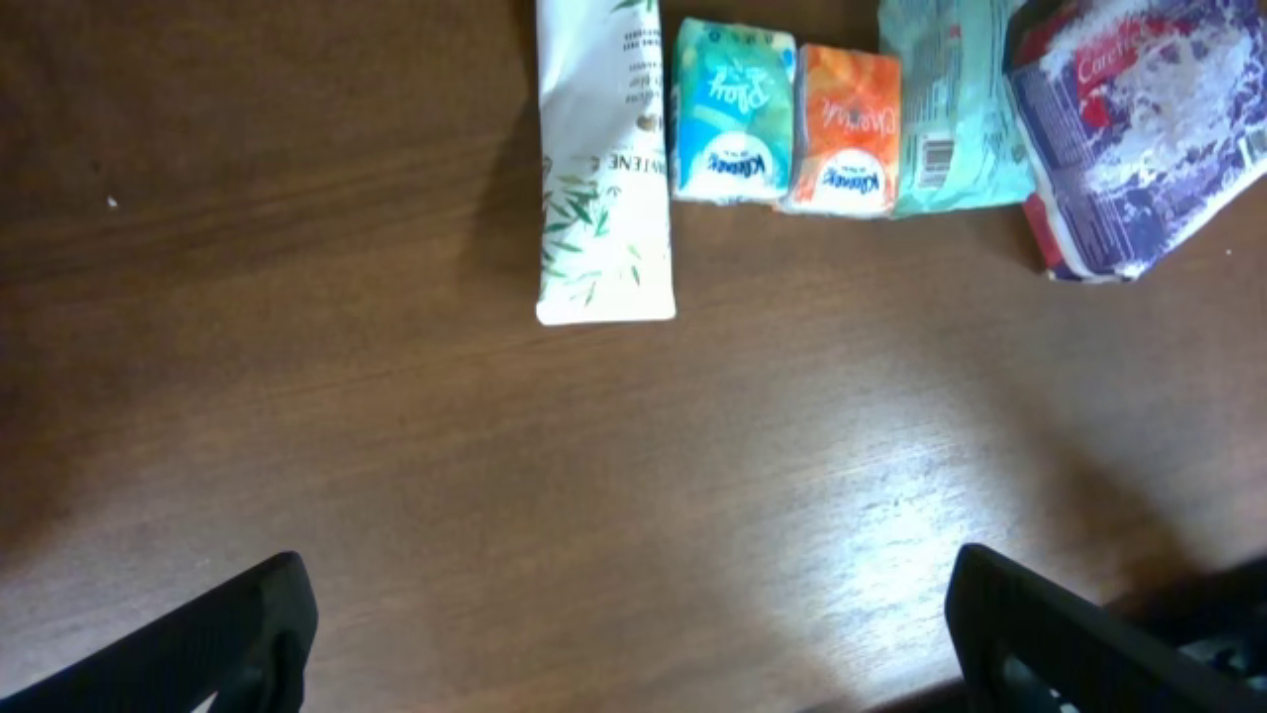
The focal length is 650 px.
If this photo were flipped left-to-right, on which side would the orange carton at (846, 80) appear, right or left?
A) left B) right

A) left

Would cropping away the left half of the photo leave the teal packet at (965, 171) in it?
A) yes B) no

A) yes

